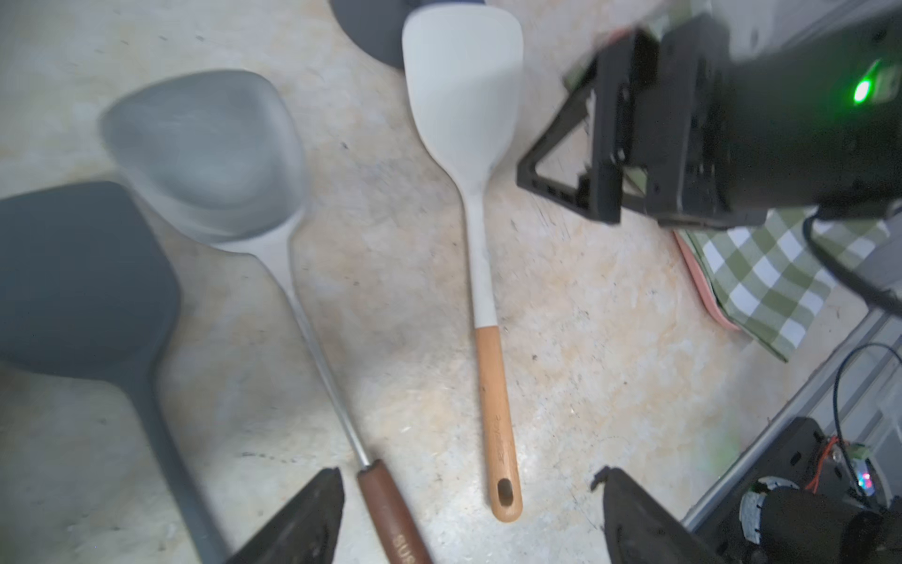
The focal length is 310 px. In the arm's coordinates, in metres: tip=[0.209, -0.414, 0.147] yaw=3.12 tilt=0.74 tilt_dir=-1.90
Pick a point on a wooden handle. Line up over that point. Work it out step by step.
Wooden handle: at (505, 496)
Spot straight below the gripper: (413, 421)
Offset right in the picture ≈ 0.062 m
Offset up in the picture ≈ -0.047 m
Picture right, in the arm's axes = (cos(yaw), sin(yaw)) = (cos(3.12), sin(3.12)) = (-1.000, 0.022)
Picture up, in the arm's axes = (-sin(yaw), cos(yaw)) = (-0.022, -1.000)
Move = offset right · picture right + offset up · picture up = 0.062 · (-1.000, 0.022) + (-0.047) · (-0.022, -1.000) = (-0.061, 0.048) m
Target = tip + move = (0.209, -0.414) + (-0.061, 0.048) = (0.148, -0.366) m
Distance to move = √((-0.061)² + 0.048²) = 0.078 m
Lined up before moving (within 0.02 m)? 0.078 ≥ 0.02, so no
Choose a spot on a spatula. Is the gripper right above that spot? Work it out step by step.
Spatula: at (462, 42)
Spot straight below the gripper: (413, 421)
Offset right in the picture ≈ 0.026 m
Offset up in the picture ≈ 0.267 m
Picture right, in the arm's axes = (cos(yaw), sin(yaw)) = (cos(3.12), sin(3.12)) = (-1.000, 0.022)
Picture up, in the arm's axes = (-sin(yaw), cos(yaw)) = (-0.022, -1.000)
Move = offset right · picture right + offset up · picture up = 0.026 · (-1.000, 0.022) + 0.267 · (-0.022, -1.000) = (-0.032, -0.266) m
Target = tip + move = (0.209, -0.414) + (-0.032, -0.266) = (0.177, -0.680) m
Distance to move = √((-0.032)² + (-0.266)²) = 0.268 m
Lined up (within 0.02 m)? 0.268 ≥ 0.02, so no
